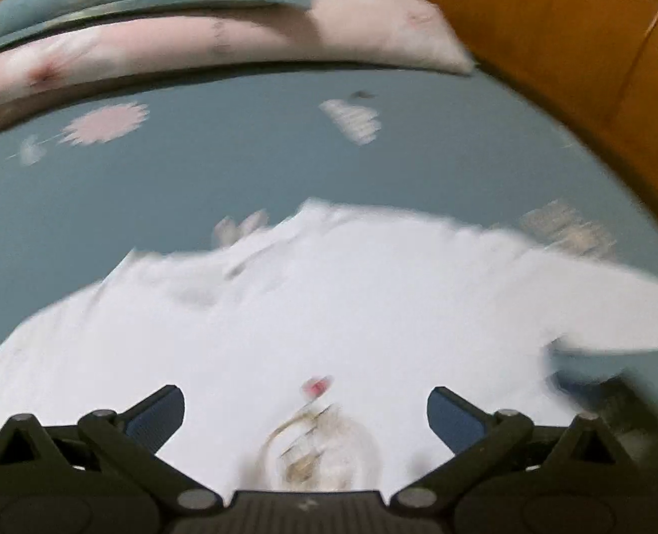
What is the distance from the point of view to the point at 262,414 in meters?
0.23

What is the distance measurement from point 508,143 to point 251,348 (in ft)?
1.77

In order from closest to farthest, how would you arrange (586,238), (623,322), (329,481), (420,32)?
(329,481)
(623,322)
(586,238)
(420,32)

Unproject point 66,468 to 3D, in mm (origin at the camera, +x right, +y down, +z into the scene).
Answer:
(-53, 40, 54)

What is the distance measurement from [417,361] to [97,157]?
46.4 cm

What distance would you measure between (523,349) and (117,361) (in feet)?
1.08

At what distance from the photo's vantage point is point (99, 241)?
1.059 feet

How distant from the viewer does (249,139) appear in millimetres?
462

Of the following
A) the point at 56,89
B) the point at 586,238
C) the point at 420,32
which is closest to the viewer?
the point at 586,238

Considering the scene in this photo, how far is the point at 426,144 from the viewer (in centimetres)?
50.2

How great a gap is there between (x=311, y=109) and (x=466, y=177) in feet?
0.82

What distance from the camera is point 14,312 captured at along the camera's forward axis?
0.836ft

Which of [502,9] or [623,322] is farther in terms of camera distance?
[502,9]

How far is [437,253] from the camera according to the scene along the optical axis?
1.150ft

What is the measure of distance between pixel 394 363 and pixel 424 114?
1.525 feet

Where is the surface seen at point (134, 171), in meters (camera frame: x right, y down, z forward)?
(-0.234, -0.122, 0.403)

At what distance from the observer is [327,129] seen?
1.625ft

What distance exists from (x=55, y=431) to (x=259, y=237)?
10.75 inches

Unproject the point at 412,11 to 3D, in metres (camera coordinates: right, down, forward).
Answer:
(0.200, -0.598, 0.705)

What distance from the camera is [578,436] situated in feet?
0.23

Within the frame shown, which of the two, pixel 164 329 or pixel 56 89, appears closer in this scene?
pixel 164 329

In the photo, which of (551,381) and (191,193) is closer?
(551,381)

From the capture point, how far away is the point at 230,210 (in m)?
0.36
